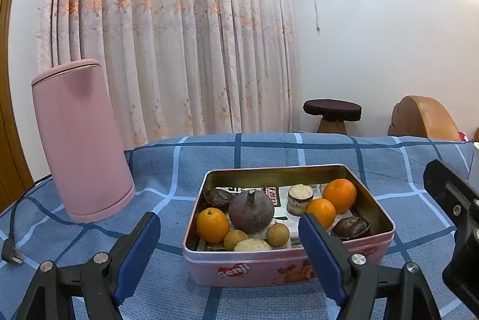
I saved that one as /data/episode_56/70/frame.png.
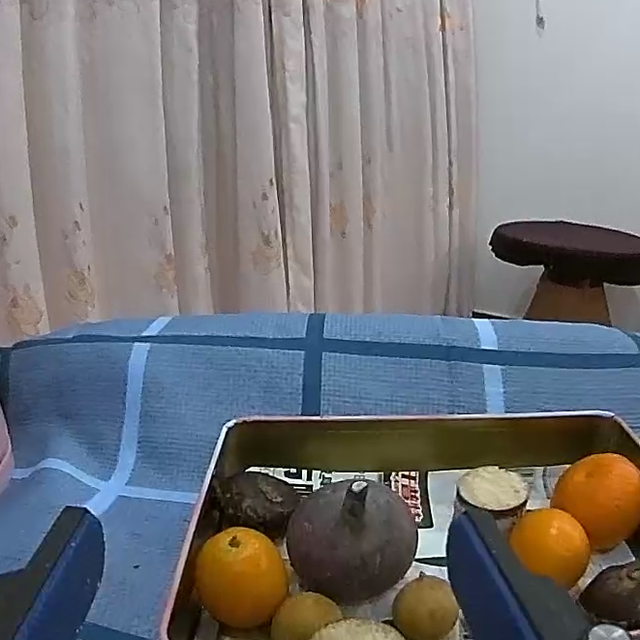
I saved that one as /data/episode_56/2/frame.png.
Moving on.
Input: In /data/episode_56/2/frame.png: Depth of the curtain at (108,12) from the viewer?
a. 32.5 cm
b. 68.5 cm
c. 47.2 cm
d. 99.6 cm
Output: d
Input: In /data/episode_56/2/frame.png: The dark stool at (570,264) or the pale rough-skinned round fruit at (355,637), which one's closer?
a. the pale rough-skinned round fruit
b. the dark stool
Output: a
